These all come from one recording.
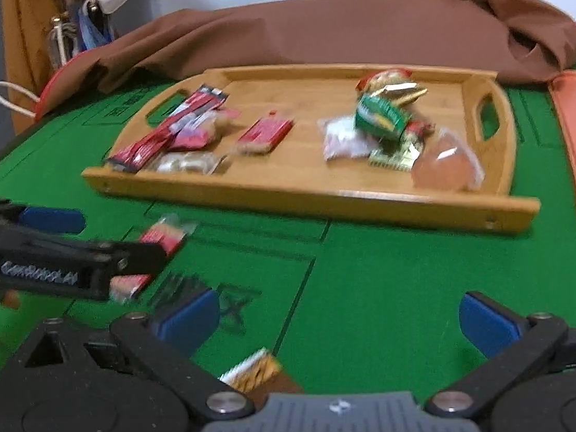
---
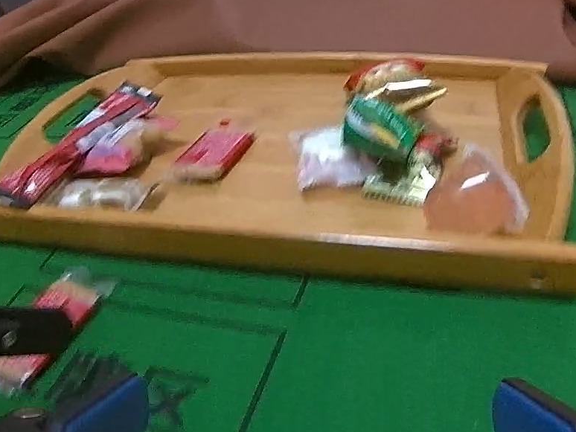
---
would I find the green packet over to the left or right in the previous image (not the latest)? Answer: Right.
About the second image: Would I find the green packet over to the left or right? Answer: Right.
